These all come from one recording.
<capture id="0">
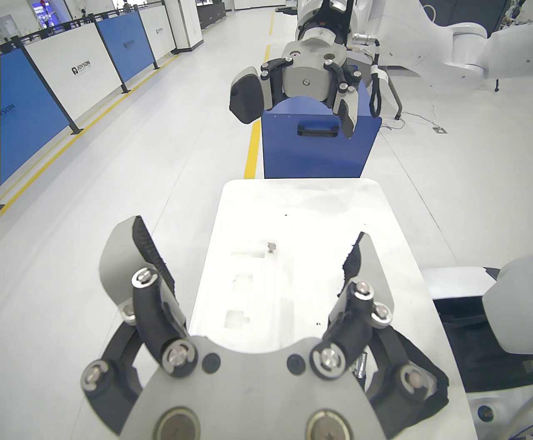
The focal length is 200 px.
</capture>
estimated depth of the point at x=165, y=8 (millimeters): 4215
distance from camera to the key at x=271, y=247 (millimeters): 555
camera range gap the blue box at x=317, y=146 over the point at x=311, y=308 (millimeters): 255
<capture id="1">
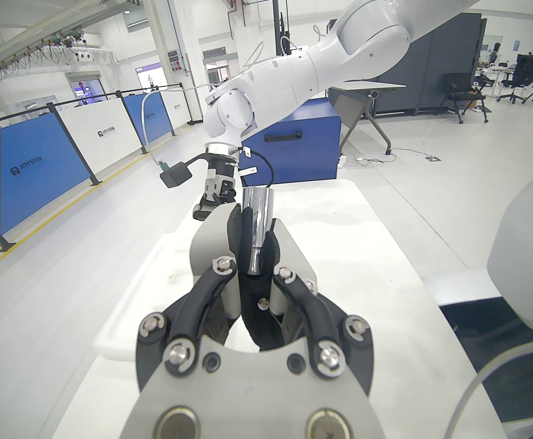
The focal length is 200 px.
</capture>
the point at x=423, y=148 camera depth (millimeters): 2383
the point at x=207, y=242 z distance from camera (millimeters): 107
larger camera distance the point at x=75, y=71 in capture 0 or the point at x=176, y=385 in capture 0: point at x=75, y=71 in capture 0
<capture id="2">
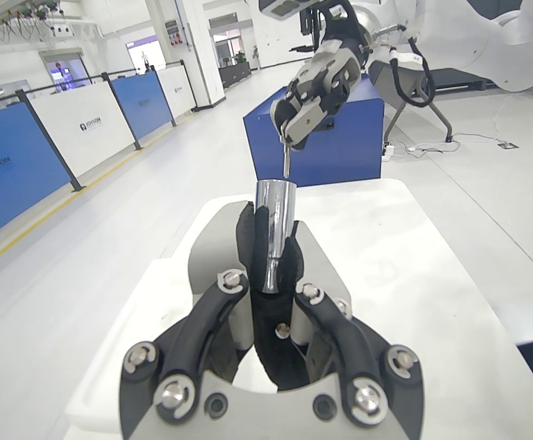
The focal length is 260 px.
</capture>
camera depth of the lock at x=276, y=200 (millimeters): 121
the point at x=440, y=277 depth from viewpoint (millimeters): 411
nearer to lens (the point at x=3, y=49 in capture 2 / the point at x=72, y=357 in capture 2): point at x=72, y=357 in capture 2
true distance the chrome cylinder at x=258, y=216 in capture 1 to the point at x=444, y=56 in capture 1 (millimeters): 5199
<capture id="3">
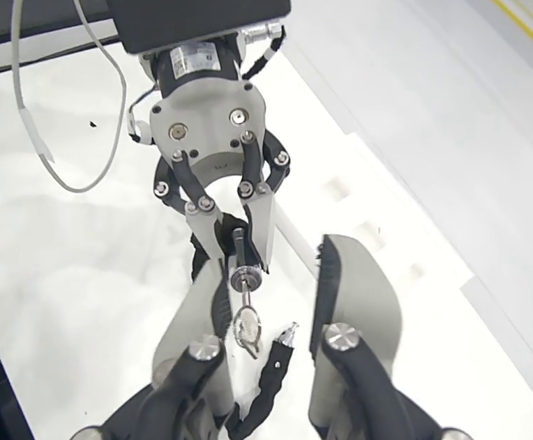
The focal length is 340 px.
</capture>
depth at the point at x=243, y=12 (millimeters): 134
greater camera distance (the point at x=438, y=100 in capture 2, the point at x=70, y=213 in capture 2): point at x=438, y=100 in capture 2
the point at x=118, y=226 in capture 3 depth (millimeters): 465
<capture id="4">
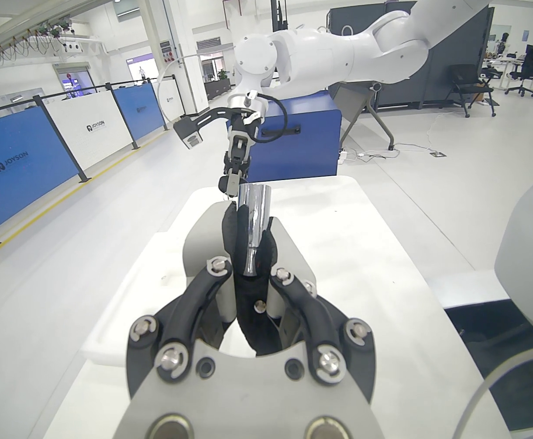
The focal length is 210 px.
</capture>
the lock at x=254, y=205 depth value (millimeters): 123
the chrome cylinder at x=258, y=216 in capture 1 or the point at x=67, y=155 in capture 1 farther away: point at x=67, y=155 in capture 1
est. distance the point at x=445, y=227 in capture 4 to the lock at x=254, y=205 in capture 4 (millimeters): 1733
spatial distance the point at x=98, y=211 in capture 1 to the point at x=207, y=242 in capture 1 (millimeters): 2806
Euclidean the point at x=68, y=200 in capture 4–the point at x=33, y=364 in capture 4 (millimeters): 2248
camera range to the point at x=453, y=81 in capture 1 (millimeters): 3114
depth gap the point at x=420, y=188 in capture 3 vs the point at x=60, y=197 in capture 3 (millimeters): 957
